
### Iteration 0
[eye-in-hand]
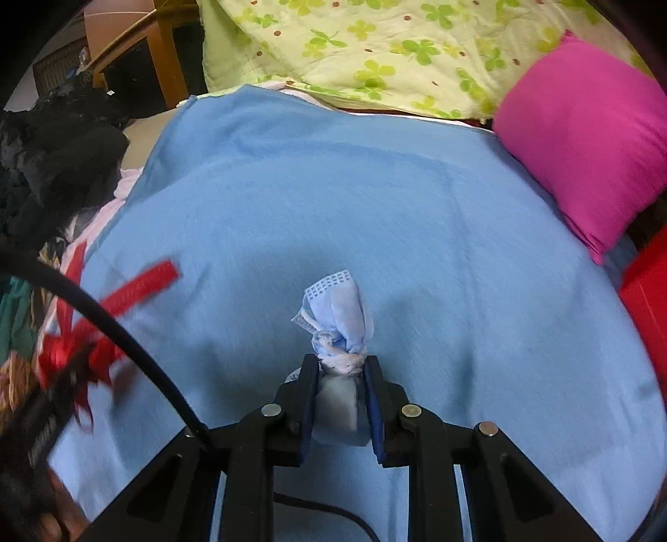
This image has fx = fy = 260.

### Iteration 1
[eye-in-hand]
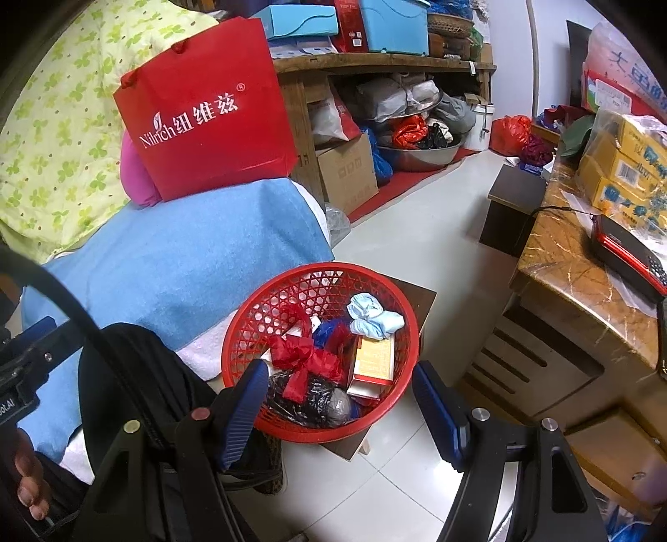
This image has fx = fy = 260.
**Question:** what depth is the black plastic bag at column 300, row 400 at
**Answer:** ~270 mm

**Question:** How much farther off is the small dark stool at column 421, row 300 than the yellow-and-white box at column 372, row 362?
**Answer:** ~166 mm

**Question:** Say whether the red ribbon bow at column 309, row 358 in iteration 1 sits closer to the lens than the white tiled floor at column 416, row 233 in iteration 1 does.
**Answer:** yes

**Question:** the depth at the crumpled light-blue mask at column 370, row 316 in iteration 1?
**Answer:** ~317 mm

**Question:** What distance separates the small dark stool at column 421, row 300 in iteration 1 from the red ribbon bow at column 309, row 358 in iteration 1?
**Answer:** ~250 mm

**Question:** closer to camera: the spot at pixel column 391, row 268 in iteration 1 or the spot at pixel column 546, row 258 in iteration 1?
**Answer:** the spot at pixel column 546, row 258 in iteration 1

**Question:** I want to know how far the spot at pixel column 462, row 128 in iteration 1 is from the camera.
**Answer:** ~1122 mm

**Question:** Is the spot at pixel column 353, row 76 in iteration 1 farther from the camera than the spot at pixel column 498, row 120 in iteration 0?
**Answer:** yes

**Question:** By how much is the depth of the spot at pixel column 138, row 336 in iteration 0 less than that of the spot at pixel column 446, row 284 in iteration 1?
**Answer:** 558 mm

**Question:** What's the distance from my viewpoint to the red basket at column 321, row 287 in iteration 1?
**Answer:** ~389 mm

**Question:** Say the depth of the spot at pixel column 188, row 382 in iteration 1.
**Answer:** ~252 mm

